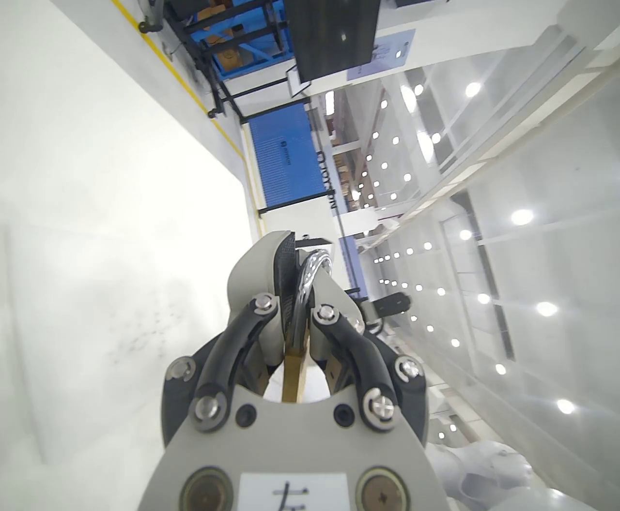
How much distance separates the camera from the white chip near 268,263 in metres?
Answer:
Not found
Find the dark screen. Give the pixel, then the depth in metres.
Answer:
335,36, 2.03 meters
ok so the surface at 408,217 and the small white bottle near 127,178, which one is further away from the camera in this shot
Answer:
No small white bottle in view
